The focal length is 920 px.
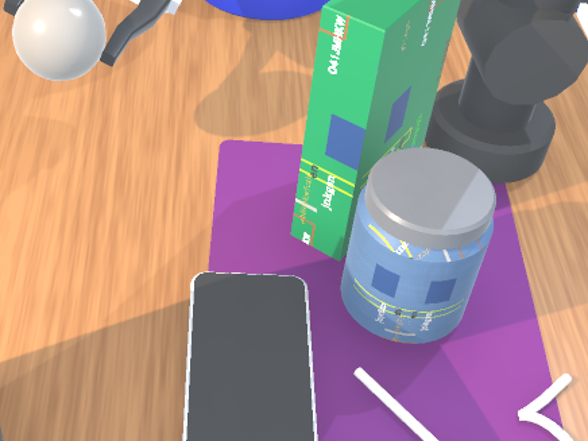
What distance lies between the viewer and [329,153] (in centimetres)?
55.2

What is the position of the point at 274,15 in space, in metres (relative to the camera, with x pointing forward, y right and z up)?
(0.790, -0.017, 0.175)

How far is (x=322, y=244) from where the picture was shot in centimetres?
60.3

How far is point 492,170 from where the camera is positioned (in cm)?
65.9

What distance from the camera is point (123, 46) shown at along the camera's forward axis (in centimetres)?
55.9

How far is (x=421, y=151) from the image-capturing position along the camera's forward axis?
1.764 feet

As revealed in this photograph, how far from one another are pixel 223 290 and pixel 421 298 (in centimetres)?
12.1

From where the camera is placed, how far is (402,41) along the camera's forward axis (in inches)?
20.04

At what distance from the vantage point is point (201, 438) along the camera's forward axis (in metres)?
0.49

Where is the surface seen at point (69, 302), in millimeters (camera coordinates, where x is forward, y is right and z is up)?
(557, -138, -51)

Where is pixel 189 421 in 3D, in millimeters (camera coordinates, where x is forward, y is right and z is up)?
(497, -57, -109)

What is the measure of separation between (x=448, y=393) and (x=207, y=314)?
0.480ft

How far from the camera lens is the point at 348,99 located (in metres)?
0.52

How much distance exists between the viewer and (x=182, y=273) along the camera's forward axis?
583 mm
